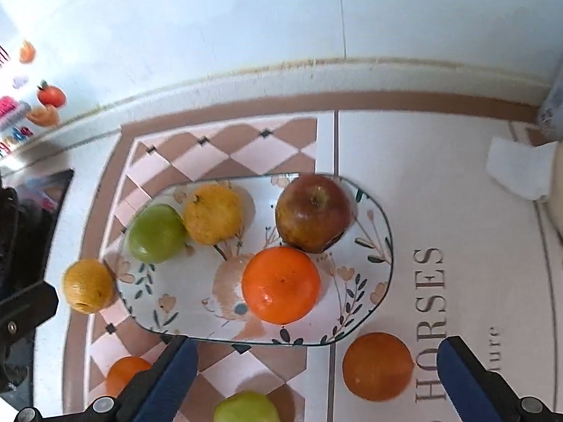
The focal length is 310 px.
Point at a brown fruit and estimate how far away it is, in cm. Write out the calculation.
Pixel: (313, 213)
Endpoints: (290, 245), (334, 182)
Size in pixels = √((334 − 290)² + (245 − 182)²) = 77 px
Physical size ≈ 6.4 cm
Depth = focal length × physical size ÷ size in pixels = 310 × 6.4 ÷ 77 = 25.8 cm
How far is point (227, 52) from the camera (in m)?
0.31
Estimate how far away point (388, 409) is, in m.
0.25
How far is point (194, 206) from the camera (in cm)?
26.4
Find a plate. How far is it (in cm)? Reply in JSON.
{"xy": [192, 293], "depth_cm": 29.5}
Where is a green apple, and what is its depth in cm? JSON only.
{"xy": [246, 418], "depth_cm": 21.5}
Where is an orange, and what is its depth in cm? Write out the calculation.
Pixel: (280, 279)
Endpoints: (263, 250), (298, 319)
Size in pixels = √((298 − 263)² + (319 − 250)²) = 77 px
Physical size ≈ 6.1 cm
Depth = focal length × physical size ÷ size in pixels = 310 × 6.1 ÷ 77 = 24.6 cm
